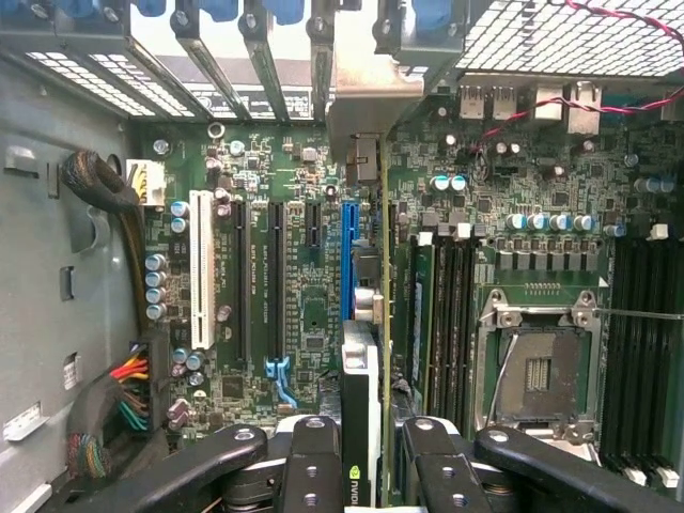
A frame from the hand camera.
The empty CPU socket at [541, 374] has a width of 5.3 centimeters.
